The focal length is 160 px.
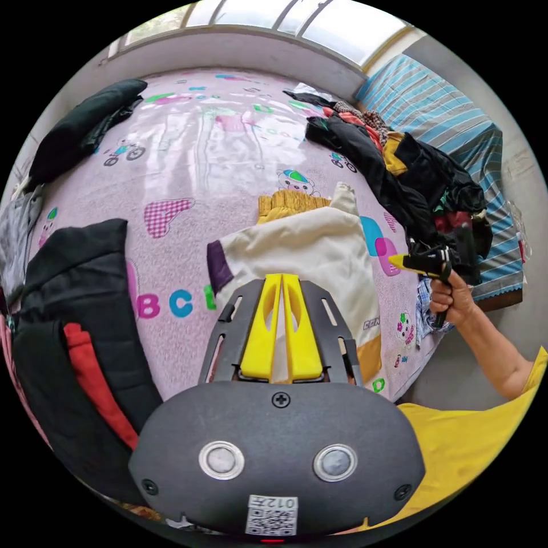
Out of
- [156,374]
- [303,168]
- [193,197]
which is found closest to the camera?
[156,374]

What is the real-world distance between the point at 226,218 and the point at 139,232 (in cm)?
24.3

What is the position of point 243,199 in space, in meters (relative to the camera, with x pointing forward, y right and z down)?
(0.431, -0.095, -0.234)

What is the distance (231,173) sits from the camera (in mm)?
442

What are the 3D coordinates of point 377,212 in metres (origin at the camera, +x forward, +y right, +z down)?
(0.683, 0.519, -0.342)

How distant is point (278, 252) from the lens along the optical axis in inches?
13.46

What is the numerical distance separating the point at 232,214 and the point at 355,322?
0.434 meters

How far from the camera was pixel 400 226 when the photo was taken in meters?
0.757

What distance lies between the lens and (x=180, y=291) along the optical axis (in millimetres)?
324

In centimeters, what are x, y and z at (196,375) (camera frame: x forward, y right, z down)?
(29.2, -17.5, 21.1)

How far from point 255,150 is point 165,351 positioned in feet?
2.346

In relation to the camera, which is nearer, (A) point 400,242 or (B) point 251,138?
(B) point 251,138

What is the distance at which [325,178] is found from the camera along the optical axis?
59.4cm

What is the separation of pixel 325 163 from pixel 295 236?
0.564m

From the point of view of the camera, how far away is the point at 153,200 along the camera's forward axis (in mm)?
343

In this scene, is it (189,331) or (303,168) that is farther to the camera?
(303,168)

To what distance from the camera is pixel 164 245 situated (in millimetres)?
336

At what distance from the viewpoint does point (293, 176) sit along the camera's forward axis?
0.529m

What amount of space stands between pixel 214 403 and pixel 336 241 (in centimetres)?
41.7

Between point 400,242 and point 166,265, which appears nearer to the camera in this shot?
point 166,265

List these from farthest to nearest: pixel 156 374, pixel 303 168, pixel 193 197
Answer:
pixel 303 168
pixel 193 197
pixel 156 374

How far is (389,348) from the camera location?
515 mm

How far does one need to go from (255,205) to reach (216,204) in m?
0.114
